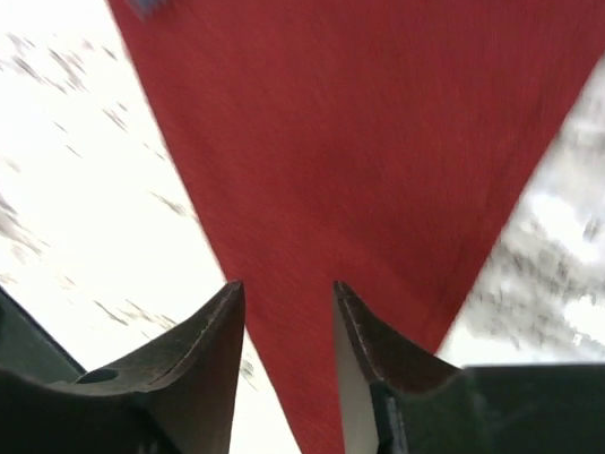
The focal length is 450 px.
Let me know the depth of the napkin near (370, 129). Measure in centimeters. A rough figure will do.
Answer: About 17 centimeters
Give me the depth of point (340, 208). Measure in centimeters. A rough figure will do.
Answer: About 19 centimeters
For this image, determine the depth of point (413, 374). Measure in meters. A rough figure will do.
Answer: About 0.07 meters
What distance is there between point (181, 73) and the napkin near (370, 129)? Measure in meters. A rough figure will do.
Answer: About 0.10 meters
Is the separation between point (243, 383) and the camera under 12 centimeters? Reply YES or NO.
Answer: NO
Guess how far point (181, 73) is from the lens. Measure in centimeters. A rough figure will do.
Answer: About 21 centimeters
